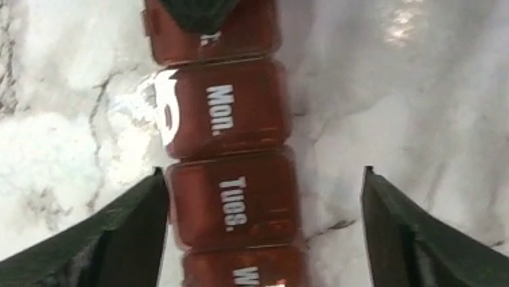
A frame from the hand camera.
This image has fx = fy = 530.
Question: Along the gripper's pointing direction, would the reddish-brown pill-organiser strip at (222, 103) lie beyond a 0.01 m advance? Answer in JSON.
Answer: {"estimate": true}

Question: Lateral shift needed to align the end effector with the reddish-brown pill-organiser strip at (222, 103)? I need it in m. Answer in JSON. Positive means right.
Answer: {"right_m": -0.012}

